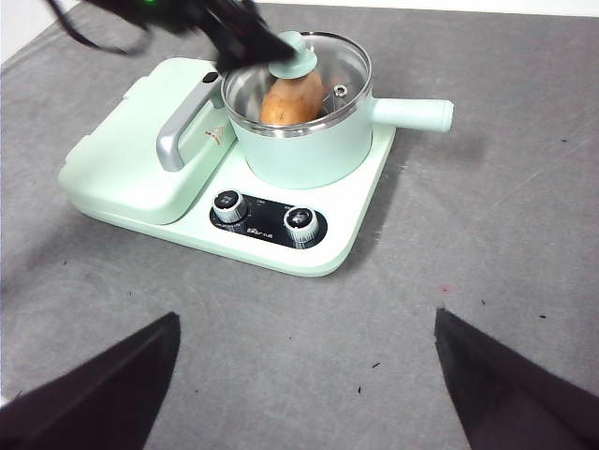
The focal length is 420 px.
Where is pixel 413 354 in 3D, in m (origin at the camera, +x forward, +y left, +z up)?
(0.397, -0.099, -0.123)

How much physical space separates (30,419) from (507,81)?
66.8cm

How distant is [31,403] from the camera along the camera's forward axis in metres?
0.076

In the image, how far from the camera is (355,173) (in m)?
0.467

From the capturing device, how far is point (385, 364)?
395mm

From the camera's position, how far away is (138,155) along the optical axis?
0.485 metres

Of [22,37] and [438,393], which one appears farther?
[22,37]

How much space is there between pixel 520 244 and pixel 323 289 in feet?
0.701

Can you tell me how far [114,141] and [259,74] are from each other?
0.196 meters

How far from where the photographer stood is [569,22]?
66.2cm

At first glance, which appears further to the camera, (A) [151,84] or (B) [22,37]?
(B) [22,37]

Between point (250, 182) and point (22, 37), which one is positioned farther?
point (22, 37)

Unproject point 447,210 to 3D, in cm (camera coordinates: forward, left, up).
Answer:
(48.7, -16.2, 1.5)

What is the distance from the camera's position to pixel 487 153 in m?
0.529

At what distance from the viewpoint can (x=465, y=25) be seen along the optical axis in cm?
69.8

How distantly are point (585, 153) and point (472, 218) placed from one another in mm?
169

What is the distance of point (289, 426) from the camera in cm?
37.6
